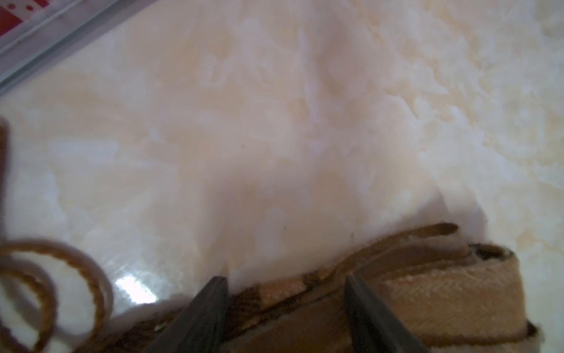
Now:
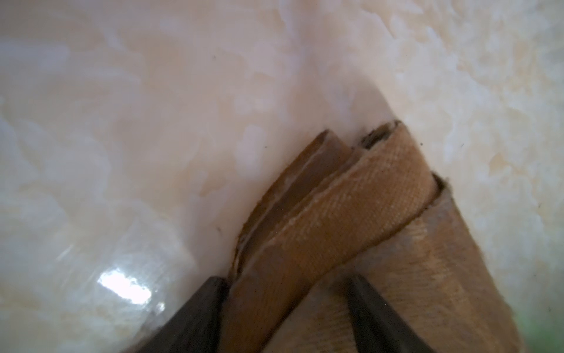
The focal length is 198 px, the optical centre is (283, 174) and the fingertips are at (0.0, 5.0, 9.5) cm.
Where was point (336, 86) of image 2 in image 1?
[357, 168]
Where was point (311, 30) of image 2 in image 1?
[335, 116]
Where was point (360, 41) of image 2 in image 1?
[383, 124]
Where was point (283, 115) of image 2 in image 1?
[305, 197]
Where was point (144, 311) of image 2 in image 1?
out of view
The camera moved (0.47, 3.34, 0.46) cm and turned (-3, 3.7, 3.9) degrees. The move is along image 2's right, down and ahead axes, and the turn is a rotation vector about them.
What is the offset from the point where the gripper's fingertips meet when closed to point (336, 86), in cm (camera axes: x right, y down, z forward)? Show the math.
Same point in image 1: (357, 168)
Lens distortion: small
Without the rotation = (357, 168) rotated by (3, -3.7, -3.9) degrees = (342, 153)
Parallax in y = 153 - 86 = 67 px
Pixels from centre = 153 - 174 = -21 px
Depth = (focal length · move down - pixels from centre · move ahead) / parallax = (198 · 3.34 - (-21) · 0.46) / 67 = (661.32 - (-9.66)) / 67 = 670.98 / 67 = 10.0 cm
Right of the camera ≈ 2.7 cm
Down from the camera ≈ -4.1 cm
From the fingertips = (right, down, depth) - fingertips = (2.7, -4.1, 10.0) - (0.0, 5.0, 9.5) = (2.7, -9.1, 0.5) cm
Is that point where the fingertips would close? no
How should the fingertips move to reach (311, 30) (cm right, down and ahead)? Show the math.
Same point in image 1: (335, 116)
Lens distortion: small
Without the rotation = (335, 116) rotated by (3, -3.7, -3.9) degrees = (318, 102)
Parallax in y = 102 - 30 = 72 px
Pixels from centre = 102 - 174 = -72 px
Depth = (focal length · move down - pixels from centre · move ahead) / parallax = (198 · 3.34 - (-72) · 0.46) / 72 = (661.32 - (-33.12)) / 72 = 694.44 / 72 = 9.6 cm
Right of the camera ≈ 1.4 cm
Down from the camera ≈ -6.6 cm
From the fingertips = (right, down, depth) - fingertips = (1.4, -6.6, 9.6) - (0.0, 5.0, 9.5) = (1.4, -11.6, 0.1) cm
Is that point where the fingertips would close? no
